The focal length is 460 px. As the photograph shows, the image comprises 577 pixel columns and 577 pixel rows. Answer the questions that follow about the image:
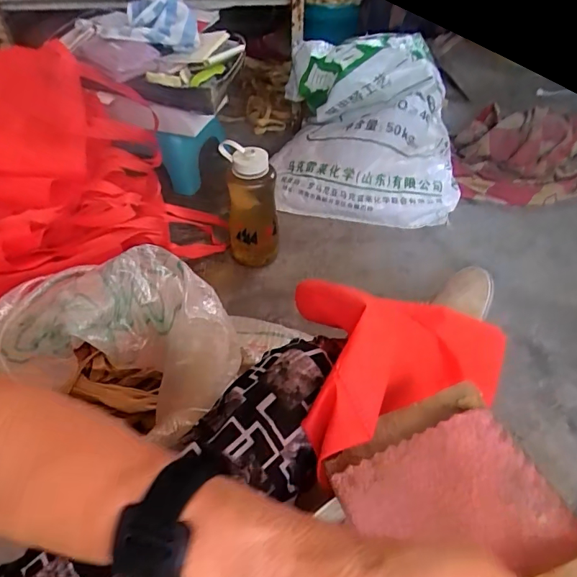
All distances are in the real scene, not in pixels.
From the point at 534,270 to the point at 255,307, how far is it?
2.004ft

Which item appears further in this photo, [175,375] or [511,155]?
[511,155]

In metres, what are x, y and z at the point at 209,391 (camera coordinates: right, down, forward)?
(-0.090, 0.115, 0.518)

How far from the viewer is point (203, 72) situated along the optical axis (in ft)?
3.371

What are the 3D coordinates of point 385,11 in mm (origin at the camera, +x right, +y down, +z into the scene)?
(255, -731, 1211)

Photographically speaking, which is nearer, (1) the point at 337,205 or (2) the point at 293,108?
(1) the point at 337,205

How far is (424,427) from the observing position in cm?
38.8

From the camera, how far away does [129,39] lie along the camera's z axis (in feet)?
2.947

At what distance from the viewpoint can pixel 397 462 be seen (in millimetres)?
361

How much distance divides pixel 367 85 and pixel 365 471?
98.9 centimetres

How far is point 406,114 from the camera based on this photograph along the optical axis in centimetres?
104.7

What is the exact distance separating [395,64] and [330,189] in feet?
1.078

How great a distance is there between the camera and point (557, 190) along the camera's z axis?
1165mm

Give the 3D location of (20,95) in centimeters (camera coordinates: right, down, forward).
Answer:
(-54.1, -39.0, 92.8)

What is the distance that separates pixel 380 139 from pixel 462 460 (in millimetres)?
823

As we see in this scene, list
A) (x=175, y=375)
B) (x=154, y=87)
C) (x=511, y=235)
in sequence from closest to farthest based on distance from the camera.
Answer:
(x=175, y=375)
(x=154, y=87)
(x=511, y=235)

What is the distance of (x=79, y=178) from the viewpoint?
914 millimetres

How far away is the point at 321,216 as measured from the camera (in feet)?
3.648

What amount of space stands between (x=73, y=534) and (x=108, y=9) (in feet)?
3.558

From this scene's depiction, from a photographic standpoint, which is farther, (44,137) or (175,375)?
(44,137)

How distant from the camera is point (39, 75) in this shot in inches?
35.37

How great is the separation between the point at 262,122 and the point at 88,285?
3.617 ft

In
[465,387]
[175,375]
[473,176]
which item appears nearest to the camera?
[465,387]
